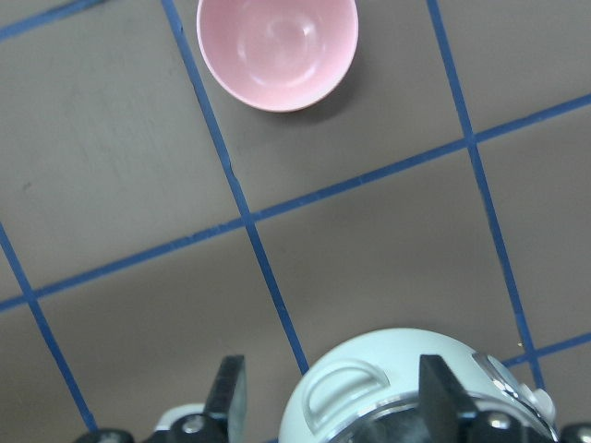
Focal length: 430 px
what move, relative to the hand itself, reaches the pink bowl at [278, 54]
The fingertips need to go 3.1 cm left, 19.0 cm up and 26.5 cm forward.
